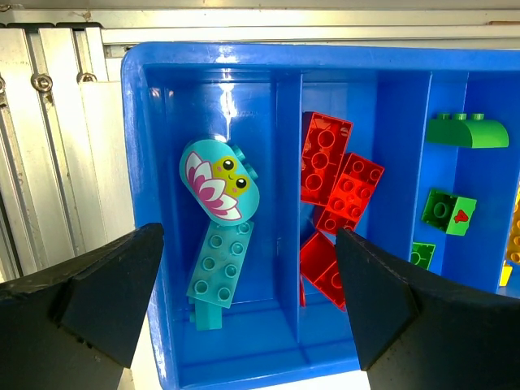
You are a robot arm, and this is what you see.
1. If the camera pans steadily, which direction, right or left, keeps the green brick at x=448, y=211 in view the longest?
right
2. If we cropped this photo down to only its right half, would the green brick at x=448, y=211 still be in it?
yes
